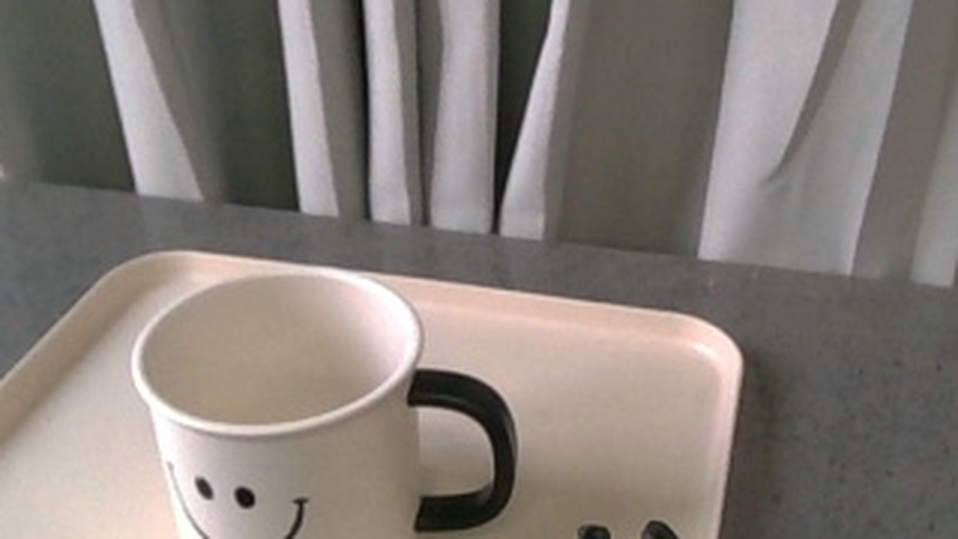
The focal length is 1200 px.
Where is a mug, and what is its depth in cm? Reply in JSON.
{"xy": [279, 381], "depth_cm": 45.0}
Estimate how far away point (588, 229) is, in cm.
64.4
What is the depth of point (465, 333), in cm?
56.3
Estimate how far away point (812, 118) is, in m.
0.551
